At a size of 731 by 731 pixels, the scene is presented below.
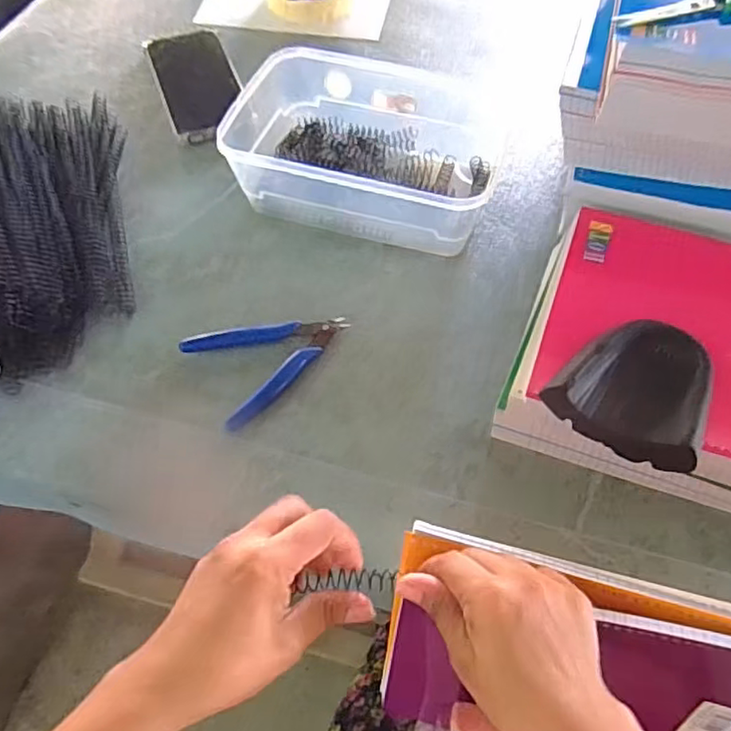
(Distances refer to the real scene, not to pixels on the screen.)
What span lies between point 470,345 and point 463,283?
0.066 meters

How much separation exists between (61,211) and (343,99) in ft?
0.901

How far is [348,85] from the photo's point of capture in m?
0.616

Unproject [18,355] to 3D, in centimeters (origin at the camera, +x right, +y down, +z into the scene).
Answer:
(-25.6, -0.5, 48.9)

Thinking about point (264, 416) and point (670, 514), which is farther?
point (264, 416)

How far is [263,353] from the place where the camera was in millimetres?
492

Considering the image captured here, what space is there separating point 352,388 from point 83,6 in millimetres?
646

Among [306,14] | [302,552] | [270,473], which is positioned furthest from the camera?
[306,14]

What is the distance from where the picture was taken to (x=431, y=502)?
1.371 ft

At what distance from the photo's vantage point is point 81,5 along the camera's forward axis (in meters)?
0.814

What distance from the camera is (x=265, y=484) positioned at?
432mm

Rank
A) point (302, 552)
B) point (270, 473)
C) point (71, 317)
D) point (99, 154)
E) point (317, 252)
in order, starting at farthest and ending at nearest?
point (99, 154) → point (317, 252) → point (71, 317) → point (270, 473) → point (302, 552)

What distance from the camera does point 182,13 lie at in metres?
0.807

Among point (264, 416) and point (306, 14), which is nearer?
point (264, 416)

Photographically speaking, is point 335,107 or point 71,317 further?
point 335,107

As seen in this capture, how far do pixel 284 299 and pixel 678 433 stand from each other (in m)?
0.326

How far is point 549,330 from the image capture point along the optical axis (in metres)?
0.447

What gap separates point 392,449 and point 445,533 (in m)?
0.097

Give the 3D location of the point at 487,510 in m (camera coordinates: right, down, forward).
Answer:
(0.084, 0.100, 0.412)

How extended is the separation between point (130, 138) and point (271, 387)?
33.8cm

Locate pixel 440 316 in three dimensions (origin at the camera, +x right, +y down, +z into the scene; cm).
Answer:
(6.4, -3.9, 51.5)

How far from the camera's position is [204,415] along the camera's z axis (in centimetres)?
46.4

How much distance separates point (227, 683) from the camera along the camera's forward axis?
0.274m
